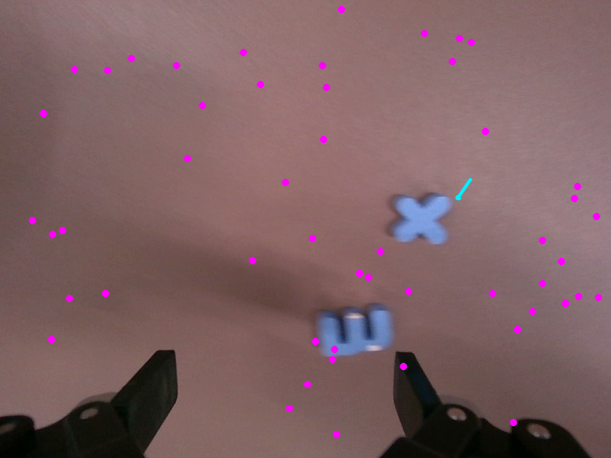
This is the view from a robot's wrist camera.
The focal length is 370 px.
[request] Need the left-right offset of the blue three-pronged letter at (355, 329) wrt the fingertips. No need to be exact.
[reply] 35 mm to the right
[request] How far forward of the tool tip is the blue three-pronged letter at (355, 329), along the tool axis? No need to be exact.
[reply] about 29 mm
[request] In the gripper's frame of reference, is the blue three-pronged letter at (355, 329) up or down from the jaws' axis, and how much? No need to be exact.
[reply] 9 mm up
